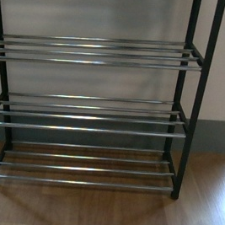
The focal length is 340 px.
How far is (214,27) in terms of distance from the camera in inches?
25.65

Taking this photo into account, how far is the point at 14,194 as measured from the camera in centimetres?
86.9

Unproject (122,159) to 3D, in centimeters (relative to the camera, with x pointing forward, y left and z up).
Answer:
(106.0, -3.1, -14.7)

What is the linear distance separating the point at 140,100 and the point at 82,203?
15.05 inches

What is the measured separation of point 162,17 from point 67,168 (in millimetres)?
483

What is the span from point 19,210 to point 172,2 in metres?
0.658

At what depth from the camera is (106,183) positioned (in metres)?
0.937

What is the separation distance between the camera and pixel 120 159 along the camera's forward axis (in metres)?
1.059

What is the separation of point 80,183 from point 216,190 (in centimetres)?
38.0

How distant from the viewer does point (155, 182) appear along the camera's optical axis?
3.138ft

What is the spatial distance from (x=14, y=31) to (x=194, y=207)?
0.675 meters

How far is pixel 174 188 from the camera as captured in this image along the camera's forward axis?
89.6 centimetres

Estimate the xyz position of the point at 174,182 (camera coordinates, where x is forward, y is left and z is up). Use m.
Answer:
(0.893, -0.163, -0.185)

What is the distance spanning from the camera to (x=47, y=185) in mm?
911

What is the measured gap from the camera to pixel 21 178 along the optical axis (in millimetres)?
920

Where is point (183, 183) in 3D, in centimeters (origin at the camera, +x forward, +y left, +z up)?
(97.2, -20.1, -20.3)

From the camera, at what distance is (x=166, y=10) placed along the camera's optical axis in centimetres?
92.1
